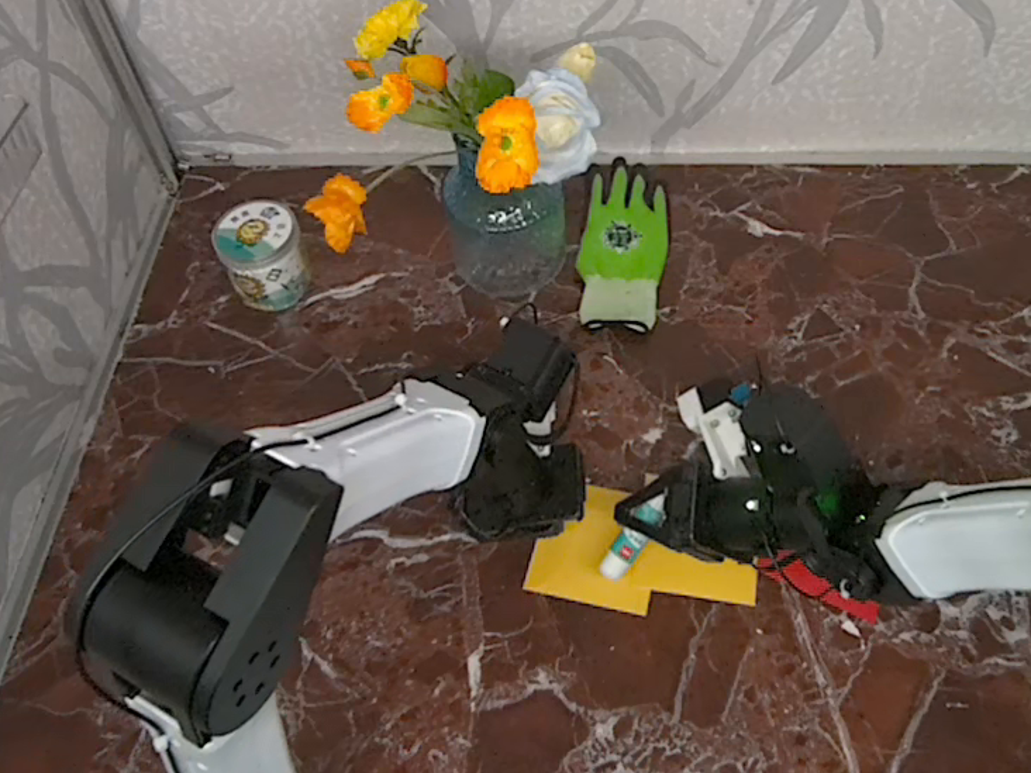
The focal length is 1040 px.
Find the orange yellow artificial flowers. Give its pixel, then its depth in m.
(540, 128), 0.798 m
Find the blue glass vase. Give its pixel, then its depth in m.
(509, 247), 1.112 m
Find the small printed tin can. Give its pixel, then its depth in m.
(264, 255), 1.050 m
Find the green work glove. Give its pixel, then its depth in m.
(621, 255), 1.137 m
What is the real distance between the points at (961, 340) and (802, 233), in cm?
20.7
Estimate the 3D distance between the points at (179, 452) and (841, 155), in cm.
91.6
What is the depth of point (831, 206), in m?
1.196
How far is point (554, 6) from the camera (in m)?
1.115
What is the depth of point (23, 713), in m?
0.845
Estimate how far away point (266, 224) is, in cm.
105.8
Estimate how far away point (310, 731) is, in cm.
83.1
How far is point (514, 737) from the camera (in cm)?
82.7
